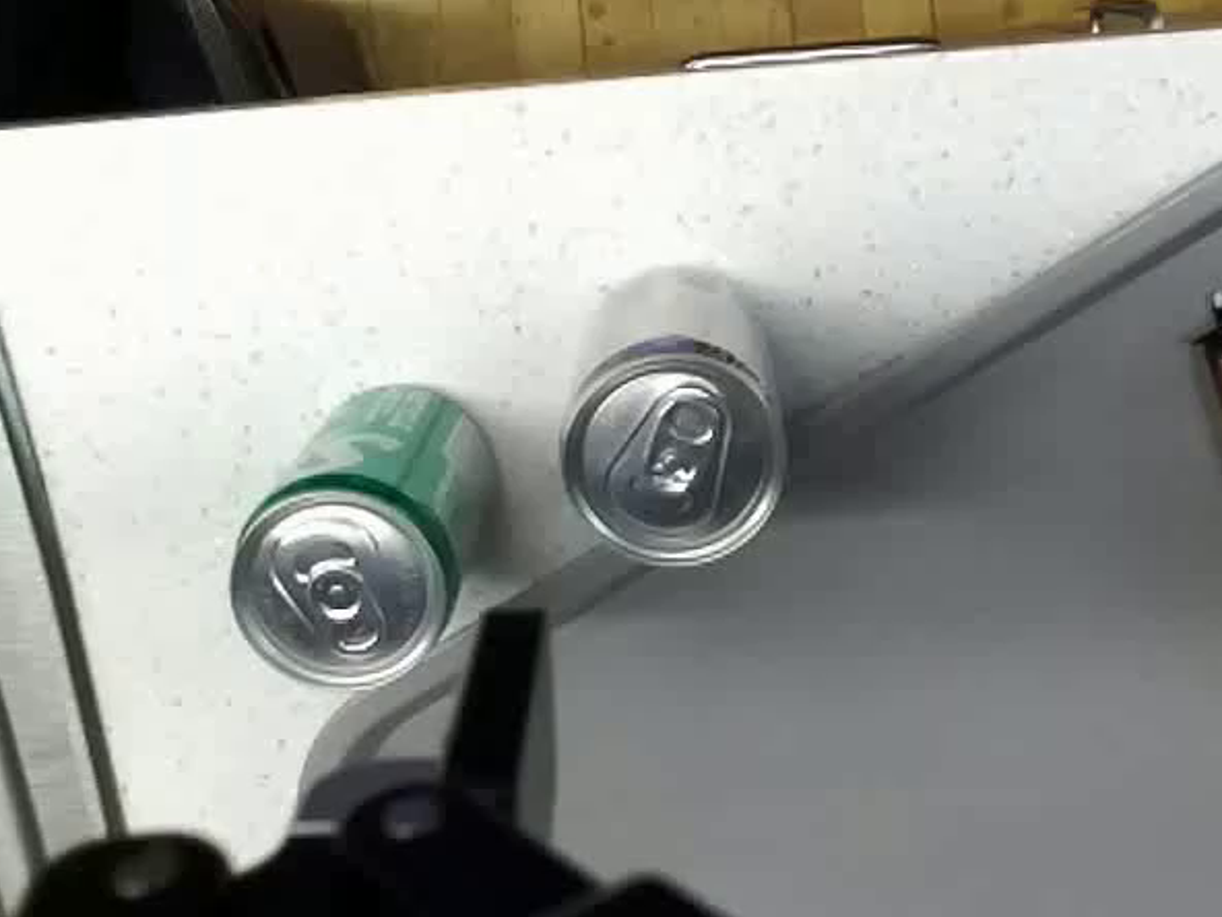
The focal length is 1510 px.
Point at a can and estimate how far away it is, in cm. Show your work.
Position in the image: (372, 515)
Opposite edges: (267, 498), (461, 567)
Size in the image = √((461 − 267)² + (567 − 498)²) = 206 px
Real size ≈ 5.0 cm
Depth = focal length × real size ÷ size in the image = 1510 × 5.0 ÷ 206 = 36.7 cm
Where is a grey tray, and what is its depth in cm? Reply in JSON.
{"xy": [950, 728], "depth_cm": 50.1}
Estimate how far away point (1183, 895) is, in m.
0.521
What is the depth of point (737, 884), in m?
0.520
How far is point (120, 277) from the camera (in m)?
0.455
